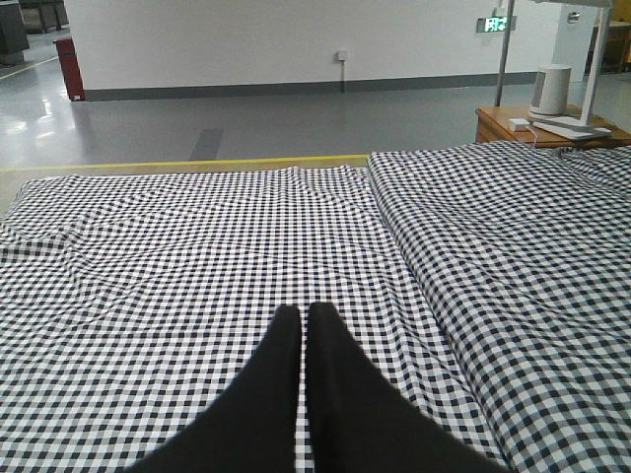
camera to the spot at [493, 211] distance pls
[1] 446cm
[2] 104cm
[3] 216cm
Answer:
2
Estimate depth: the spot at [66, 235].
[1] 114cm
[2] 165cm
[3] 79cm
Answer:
1
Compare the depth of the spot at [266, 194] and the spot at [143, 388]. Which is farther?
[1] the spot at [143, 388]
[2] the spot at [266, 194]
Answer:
2
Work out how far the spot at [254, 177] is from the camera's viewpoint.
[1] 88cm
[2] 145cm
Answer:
2
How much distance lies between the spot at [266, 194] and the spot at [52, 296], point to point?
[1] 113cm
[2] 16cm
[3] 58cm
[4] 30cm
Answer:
3
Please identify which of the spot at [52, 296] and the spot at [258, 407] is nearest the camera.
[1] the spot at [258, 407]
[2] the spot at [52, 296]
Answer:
1
